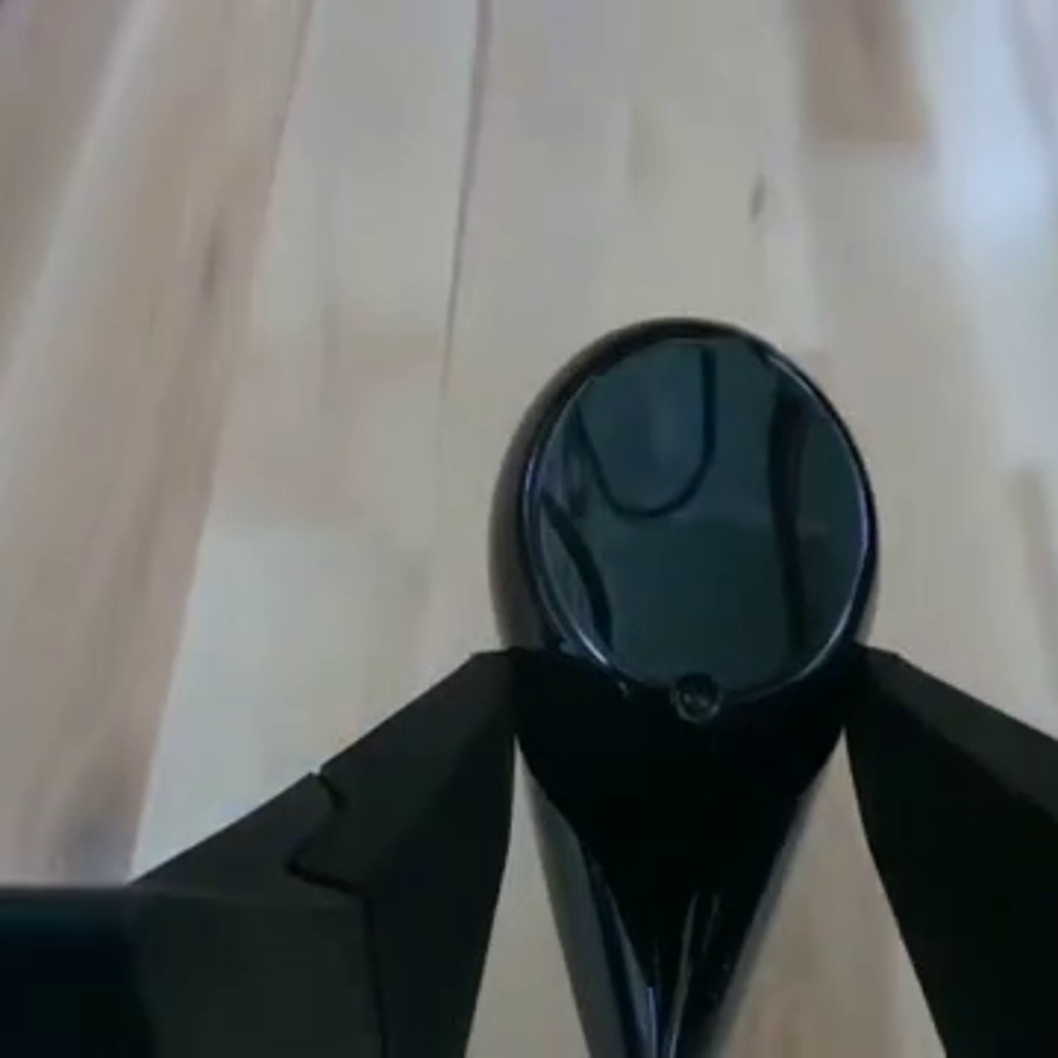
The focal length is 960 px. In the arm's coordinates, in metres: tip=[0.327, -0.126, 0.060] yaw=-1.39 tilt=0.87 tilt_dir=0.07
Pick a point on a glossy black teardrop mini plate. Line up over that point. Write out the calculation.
Glossy black teardrop mini plate: pixel (689, 527)
Spot straight below the gripper: (687, 704)
Gap right in the image ≈ -0.001 m
Gap up in the image ≈ 0.015 m
Image right, in the arm's axes = (cos(yaw), sin(yaw)) = (cos(-1.39), sin(-1.39)) = (0.180, -0.984)
Image up, in the arm's axes = (-sin(yaw), cos(yaw)) = (0.984, 0.180)
Move = gap right × image right + gap up × image up = -0.001 × (0.180, -0.984) + 0.015 × (0.984, 0.180) = (0.015, 0.004) m
New position = tip + move = (0.327, -0.126) + (0.015, 0.004) = (0.342, -0.122) m
Distance to move = √(0.015² + 0.004²) = 0.016 m
Lined up before moving (within 0.02 m)? 0.016 < 0.02, so yes
